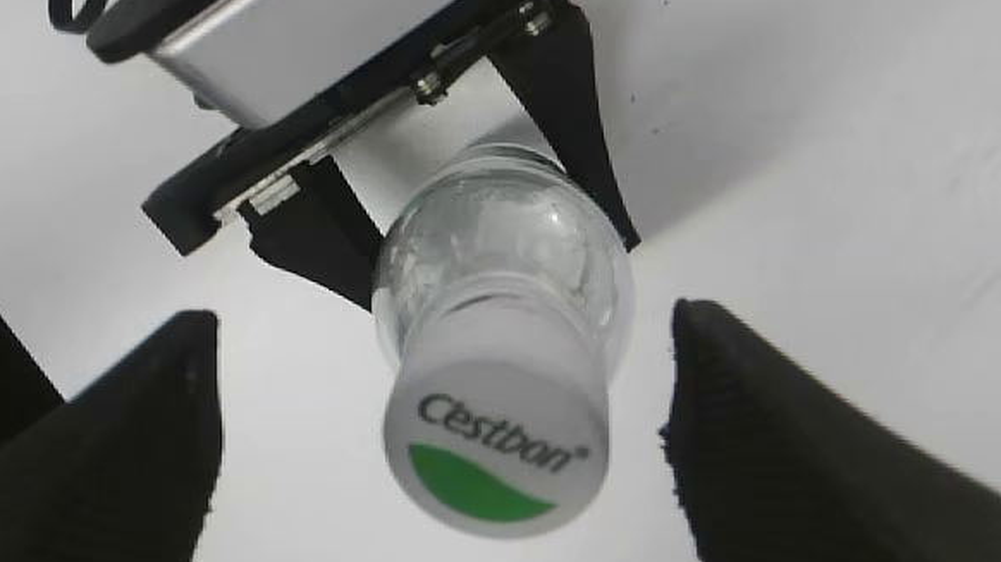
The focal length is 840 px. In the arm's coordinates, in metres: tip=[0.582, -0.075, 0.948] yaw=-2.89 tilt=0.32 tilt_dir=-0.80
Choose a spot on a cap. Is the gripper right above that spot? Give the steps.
Cap: pixel (492, 461)
Going straight down, the gripper lands at: (446, 373)
Error right in the picture ≈ 0.008 m
Error up in the picture ≈ -0.010 m
Picture right, in the arm's axes = (cos(yaw), sin(yaw)) = (cos(-2.89), sin(-2.89)) = (-0.969, -0.249)
Picture up, in the arm's axes = (-sin(yaw), cos(yaw)) = (0.249, -0.969)
Move = error right × picture right + error up × picture up = 0.008 × (-0.969, -0.249) + (-0.010) × (0.249, -0.969) = (-0.010, 0.008) m
New position = tip + move = (0.582, -0.075) + (-0.010, 0.008) = (0.572, -0.067) m
Distance to move = √((-0.010)² + 0.008²) = 0.013 m
Lined up (within 0.02 m)? 0.013 < 0.02, so yes
